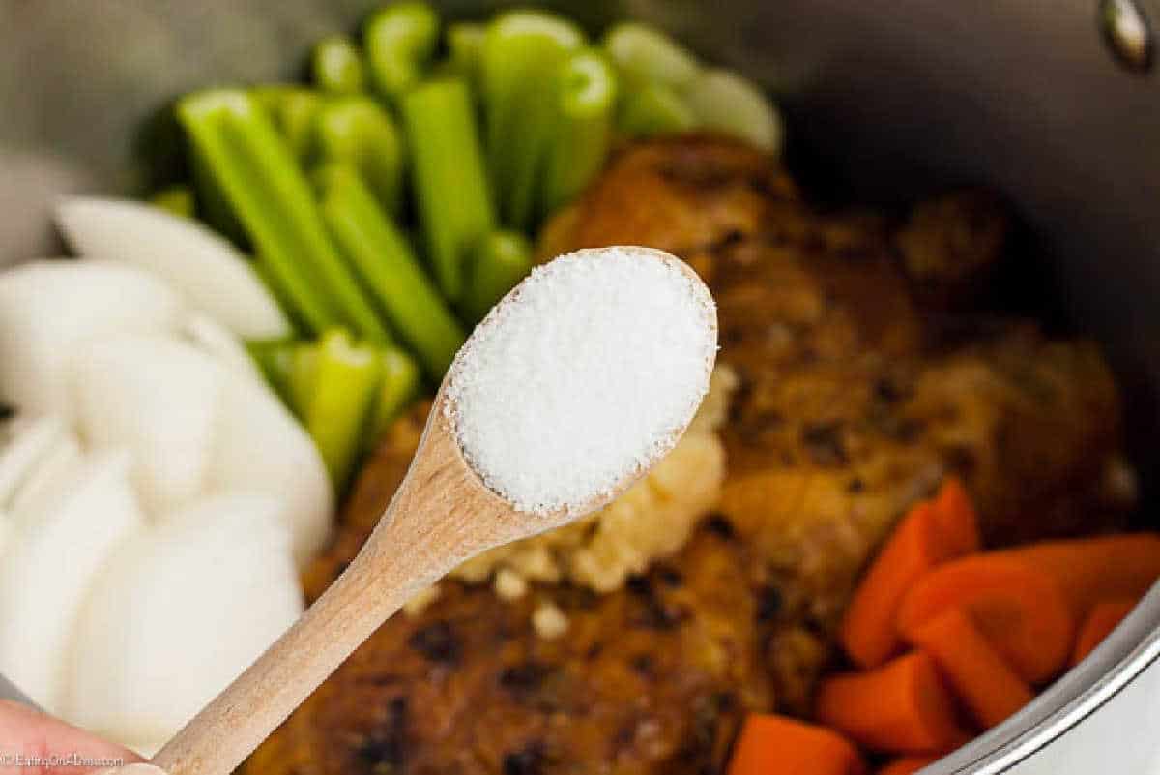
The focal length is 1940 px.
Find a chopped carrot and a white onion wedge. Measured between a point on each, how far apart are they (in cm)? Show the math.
Chopped carrot: at (998, 611), depth ≈ 37.9 cm
White onion wedge: at (181, 617), depth ≈ 37.5 cm
Gap across the image ≈ 15.8 cm
Depth gap = 37.9 − 37.5 = 0.4 cm
Total distance = √(gap across the image² + depth gap²) = √(15.8² + 0.4²) = 15.8 cm
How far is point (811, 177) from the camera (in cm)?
49.7
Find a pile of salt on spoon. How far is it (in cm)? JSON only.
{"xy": [582, 377], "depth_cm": 29.3}
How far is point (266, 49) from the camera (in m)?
0.467
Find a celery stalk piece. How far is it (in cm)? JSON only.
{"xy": [277, 210], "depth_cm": 45.1}
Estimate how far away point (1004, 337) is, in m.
0.429
